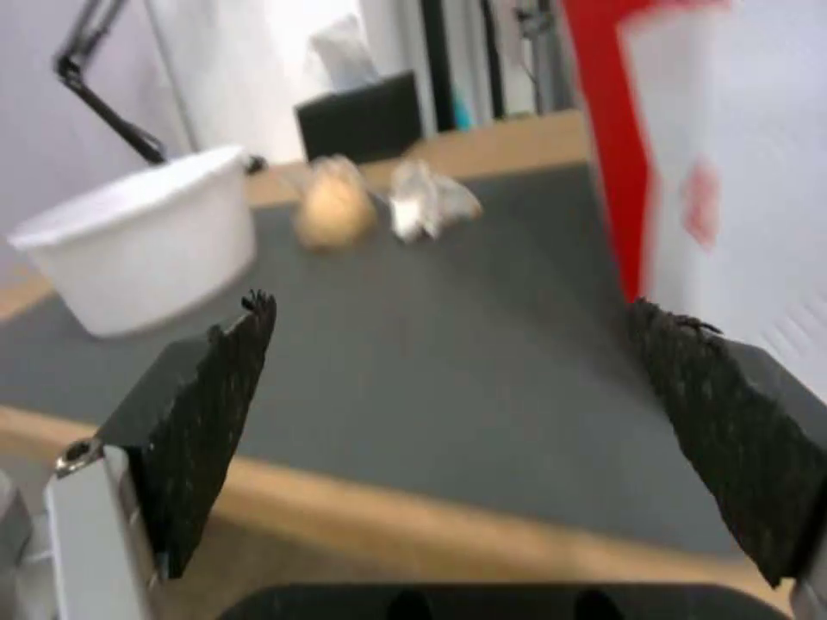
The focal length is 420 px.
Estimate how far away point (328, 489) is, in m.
0.223
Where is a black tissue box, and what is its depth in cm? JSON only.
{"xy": [363, 121], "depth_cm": 73.5}
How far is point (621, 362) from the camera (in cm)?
23.3
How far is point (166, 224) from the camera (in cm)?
38.7
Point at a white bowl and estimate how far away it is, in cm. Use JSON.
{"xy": [143, 250], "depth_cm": 38.4}
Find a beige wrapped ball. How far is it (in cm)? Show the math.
Position in the image: (334, 207)
Endpoints: (299, 202), (372, 202)
Apparent span = 372 - 299 = 73 px
True span ~ 8.1 cm
Depth = focal length * true span / apparent span = 420 * 8.1 / 73 = 46.6 cm
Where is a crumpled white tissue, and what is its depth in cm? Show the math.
Position in the image: (427, 201)
Endpoints: (388, 203), (474, 193)
Apparent span = sqrt((474 - 388)**2 + (203 - 193)**2) = 87 px
True span ~ 9.3 cm
Depth = focal length * true span / apparent span = 420 * 9.3 / 87 = 44.9 cm
